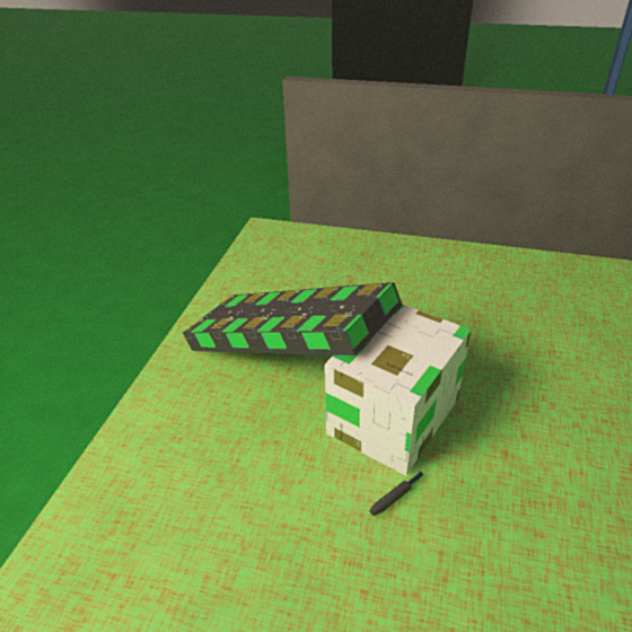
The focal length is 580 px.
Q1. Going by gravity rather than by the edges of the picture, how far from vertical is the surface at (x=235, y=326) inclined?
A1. 64°

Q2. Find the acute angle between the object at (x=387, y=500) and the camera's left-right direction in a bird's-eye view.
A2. 39°

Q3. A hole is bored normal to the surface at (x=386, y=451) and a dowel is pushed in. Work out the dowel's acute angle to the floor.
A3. 0°

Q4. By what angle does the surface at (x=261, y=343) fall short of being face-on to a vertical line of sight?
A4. 90°

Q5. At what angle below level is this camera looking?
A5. 39°

